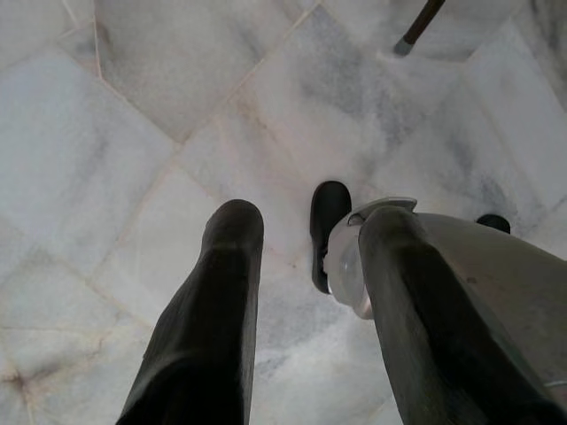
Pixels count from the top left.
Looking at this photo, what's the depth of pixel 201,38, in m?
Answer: about 0.587 m
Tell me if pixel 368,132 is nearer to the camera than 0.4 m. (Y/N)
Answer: N
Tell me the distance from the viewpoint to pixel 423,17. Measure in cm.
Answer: about 52.3 cm
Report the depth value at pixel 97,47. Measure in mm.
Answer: about 579 mm
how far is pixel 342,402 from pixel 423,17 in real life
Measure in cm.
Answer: about 66.8 cm
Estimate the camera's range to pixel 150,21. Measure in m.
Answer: about 0.580 m
